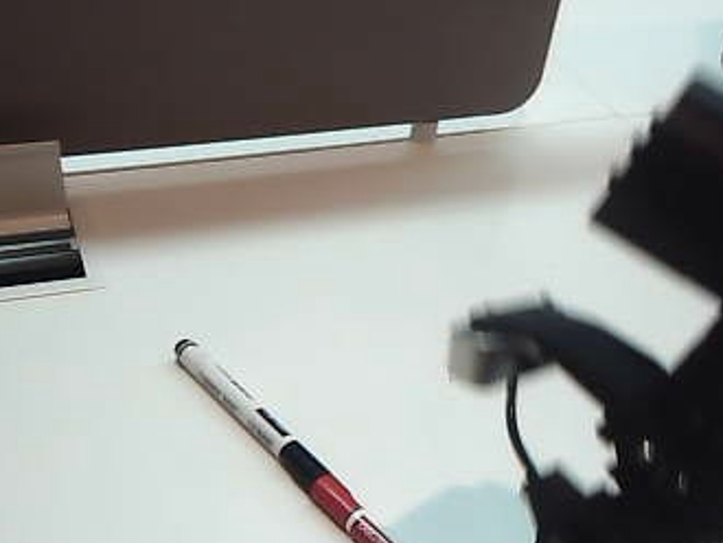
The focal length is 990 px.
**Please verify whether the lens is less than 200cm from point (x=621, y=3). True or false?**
true

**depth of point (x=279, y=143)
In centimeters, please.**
88

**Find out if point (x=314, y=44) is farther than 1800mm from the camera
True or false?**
false

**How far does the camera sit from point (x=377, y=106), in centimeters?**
85

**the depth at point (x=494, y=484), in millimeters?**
573

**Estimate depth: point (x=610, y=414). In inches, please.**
15

